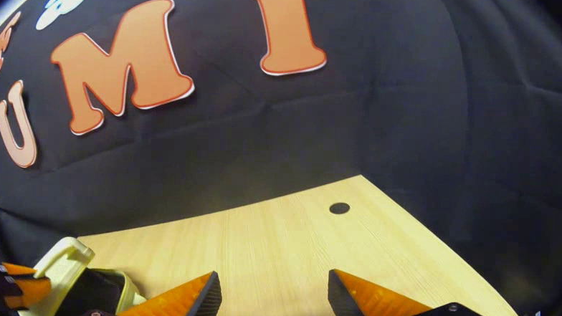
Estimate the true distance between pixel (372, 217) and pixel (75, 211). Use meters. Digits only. 0.869
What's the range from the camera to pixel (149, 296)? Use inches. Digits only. 13.4
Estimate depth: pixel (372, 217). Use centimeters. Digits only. 48.9
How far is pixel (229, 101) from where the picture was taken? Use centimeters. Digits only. 49.0
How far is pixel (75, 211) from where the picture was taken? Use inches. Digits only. 19.7
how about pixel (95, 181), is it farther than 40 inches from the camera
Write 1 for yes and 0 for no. 0
